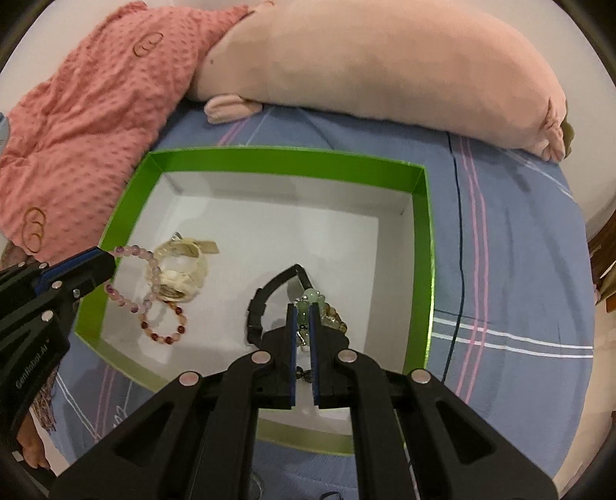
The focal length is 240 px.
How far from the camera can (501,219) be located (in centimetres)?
21.7

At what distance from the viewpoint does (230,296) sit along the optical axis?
21.0 centimetres

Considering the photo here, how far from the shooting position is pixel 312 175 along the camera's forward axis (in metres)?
0.20

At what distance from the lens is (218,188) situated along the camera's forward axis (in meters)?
0.25

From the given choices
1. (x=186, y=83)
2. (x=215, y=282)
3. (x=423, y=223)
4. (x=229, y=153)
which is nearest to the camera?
(x=423, y=223)

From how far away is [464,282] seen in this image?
7.67 inches

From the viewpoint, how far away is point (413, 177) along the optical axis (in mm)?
175

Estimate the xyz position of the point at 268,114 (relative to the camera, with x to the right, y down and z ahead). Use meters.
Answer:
(-0.055, -0.208, 0.316)

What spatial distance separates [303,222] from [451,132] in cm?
25.7

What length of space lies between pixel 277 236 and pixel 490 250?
23.5 cm

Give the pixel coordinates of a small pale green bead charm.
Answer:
(311, 295)

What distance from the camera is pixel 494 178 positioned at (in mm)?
243

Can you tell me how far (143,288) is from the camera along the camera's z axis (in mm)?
220

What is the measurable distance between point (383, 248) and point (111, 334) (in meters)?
0.30

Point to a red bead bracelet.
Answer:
(163,323)

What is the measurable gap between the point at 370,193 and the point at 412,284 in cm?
9.2

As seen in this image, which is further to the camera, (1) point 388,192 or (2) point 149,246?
(2) point 149,246

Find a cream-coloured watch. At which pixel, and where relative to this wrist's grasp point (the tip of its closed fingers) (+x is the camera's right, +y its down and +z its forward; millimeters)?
(178, 275), offset (-109, -16, 55)

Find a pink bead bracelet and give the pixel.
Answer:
[144,256]

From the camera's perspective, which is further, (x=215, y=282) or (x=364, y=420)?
(x=215, y=282)

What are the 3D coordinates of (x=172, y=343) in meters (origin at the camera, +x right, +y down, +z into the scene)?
(-0.129, 0.090, 0.194)
